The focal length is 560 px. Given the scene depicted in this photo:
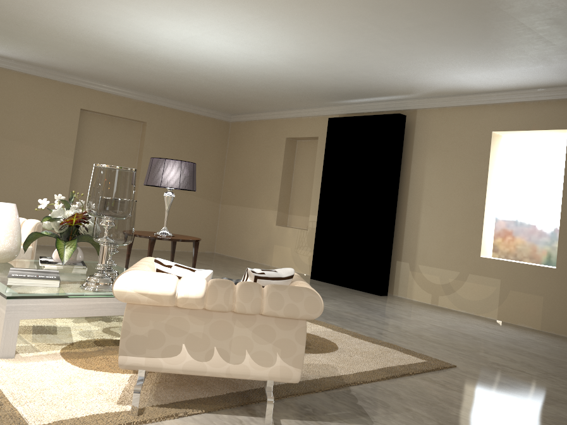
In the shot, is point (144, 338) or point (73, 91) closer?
point (144, 338)

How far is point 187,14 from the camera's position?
4537 mm

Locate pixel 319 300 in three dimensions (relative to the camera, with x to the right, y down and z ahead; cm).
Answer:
(15, 36, 232)

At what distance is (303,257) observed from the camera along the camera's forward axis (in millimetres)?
7919

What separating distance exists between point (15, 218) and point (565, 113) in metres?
4.88

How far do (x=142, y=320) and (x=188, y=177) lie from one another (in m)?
2.80

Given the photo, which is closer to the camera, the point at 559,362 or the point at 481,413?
the point at 481,413

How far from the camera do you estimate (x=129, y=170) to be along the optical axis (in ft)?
10.1

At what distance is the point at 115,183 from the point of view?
9.96ft

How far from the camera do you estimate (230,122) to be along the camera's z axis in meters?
9.52

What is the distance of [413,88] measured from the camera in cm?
611

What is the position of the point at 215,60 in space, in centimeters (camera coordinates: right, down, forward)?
(-74, -163, 594)

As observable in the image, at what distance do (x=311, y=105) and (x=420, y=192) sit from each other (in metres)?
2.15

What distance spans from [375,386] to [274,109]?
19.9 ft

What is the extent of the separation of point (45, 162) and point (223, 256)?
307cm

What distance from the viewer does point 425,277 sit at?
6401mm

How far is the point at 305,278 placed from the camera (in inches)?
290

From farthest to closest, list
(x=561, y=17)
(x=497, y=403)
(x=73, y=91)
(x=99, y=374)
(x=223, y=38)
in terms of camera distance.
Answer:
(x=73, y=91)
(x=223, y=38)
(x=561, y=17)
(x=497, y=403)
(x=99, y=374)

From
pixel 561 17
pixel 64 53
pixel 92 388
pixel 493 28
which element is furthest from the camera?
pixel 64 53

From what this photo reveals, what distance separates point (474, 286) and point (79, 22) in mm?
4730

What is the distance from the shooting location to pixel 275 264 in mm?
8347

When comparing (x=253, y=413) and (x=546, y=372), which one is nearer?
(x=253, y=413)

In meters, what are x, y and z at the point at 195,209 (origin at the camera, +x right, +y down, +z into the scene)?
(-1.45, -0.05, 9.21)
